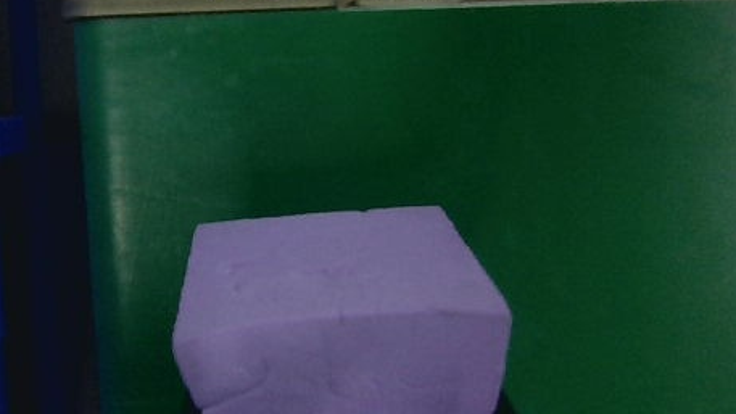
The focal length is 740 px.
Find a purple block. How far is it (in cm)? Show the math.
Pixel: (342, 337)
Endpoints: (184, 375), (501, 375)
Size in pixels = 501 - 184 = 317 px
Actual size ~ 5.7 cm
Distance = focal length * actual size / size in pixels = 740 * 5.7 / 317 = 13.3 cm
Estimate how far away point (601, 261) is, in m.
0.227
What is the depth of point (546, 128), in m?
0.221
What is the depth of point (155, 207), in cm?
21.4
